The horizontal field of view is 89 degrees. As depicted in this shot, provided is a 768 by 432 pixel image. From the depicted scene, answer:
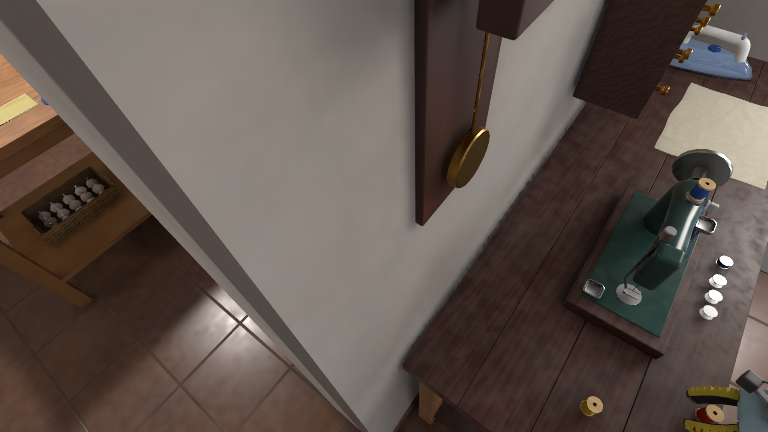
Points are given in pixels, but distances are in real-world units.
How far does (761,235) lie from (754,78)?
73.4cm

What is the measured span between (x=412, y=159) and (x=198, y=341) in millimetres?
1737

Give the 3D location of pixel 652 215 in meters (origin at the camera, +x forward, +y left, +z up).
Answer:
(1.011, -0.692, 0.001)

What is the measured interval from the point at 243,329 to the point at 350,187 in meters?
1.67

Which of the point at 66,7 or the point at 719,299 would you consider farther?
the point at 719,299

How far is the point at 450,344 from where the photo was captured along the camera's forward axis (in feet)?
3.10

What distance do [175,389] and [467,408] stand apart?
139.2cm

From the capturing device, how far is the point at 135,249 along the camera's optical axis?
83.36 inches

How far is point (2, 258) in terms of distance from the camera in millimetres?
1545

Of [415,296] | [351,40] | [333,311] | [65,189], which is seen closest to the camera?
[351,40]

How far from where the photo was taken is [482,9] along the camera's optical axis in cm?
29.4

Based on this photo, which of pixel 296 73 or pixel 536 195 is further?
pixel 536 195

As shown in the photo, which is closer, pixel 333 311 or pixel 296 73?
pixel 296 73

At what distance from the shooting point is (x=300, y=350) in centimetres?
51.4

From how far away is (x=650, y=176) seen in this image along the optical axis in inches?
47.02

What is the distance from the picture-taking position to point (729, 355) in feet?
2.91

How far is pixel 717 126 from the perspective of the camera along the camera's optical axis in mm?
1293

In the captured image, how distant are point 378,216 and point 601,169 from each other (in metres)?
1.05

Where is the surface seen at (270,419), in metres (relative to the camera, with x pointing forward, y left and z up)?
(1.588, 0.460, -0.824)

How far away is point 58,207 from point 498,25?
2.43m

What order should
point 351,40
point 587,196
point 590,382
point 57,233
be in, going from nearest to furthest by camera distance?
point 351,40
point 590,382
point 587,196
point 57,233

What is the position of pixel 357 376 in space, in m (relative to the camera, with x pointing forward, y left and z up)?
(0.694, 0.047, -0.284)

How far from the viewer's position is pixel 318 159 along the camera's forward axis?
302mm
